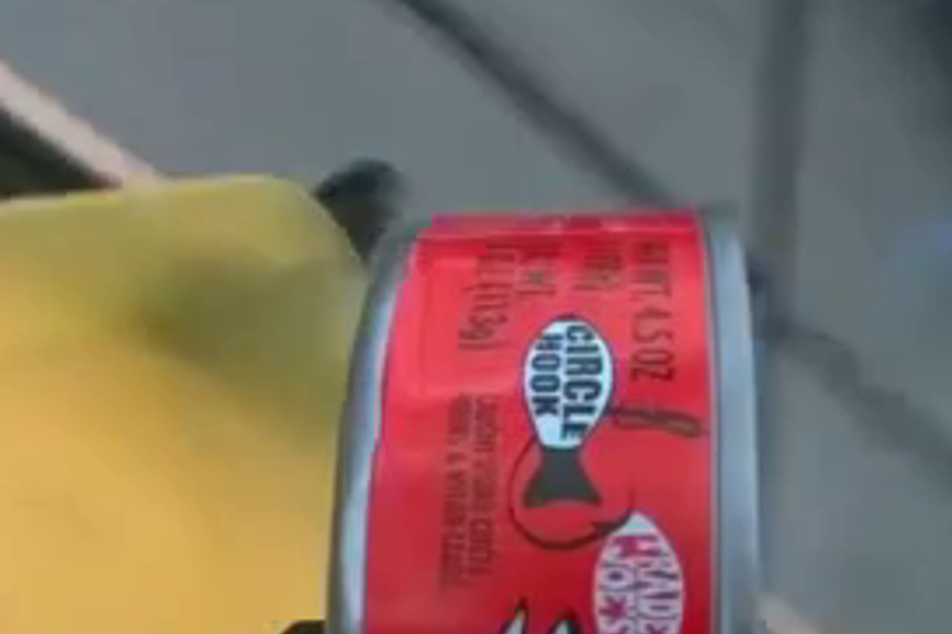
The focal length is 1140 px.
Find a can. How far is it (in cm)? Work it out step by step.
Location: (547, 520)
Endpoints: (329, 590), (755, 618)
Size in the image = √((755 − 329)² + (618 − 590)²) = 427 px
Physical size ≈ 3.4 cm
Distance = focal length × physical size / size in the image = 1140 × 3.4 / 427 = 9.1 cm
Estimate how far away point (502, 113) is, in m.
1.910
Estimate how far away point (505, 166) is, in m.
1.877
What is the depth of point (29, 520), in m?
0.259
